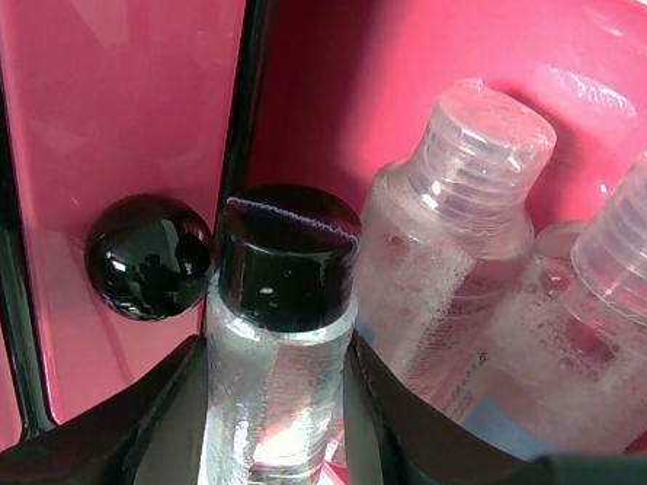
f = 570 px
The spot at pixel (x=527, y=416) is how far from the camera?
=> Approx. 0.113 meters
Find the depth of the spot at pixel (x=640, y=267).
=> Approx. 0.098 meters
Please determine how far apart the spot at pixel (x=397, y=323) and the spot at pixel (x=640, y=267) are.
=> Approx. 0.055 meters
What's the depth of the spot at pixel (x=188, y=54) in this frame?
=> Approx. 0.115 meters
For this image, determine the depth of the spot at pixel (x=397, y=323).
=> Approx. 0.137 meters
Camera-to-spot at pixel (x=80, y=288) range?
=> Approx. 0.138 meters
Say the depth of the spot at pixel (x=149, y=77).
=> Approx. 0.113 meters
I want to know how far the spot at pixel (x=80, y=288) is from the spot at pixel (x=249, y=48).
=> Approx. 0.070 meters
